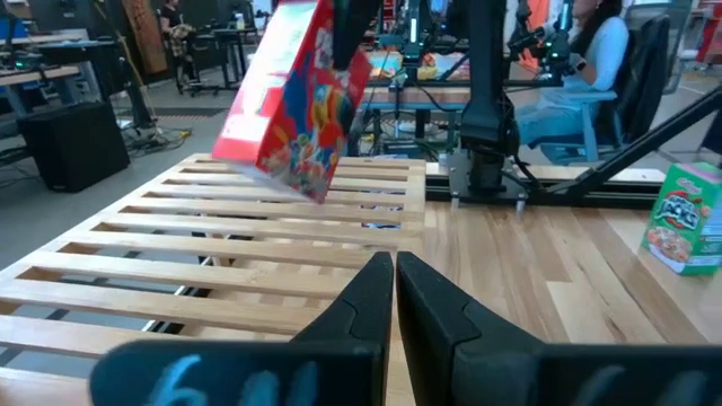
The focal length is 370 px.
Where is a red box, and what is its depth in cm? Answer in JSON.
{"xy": [291, 113], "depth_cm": 22.5}
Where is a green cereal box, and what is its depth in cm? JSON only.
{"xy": [683, 236], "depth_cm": 44.3}
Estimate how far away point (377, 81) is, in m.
1.634
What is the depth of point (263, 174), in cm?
22.1
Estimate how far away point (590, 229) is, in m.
0.551
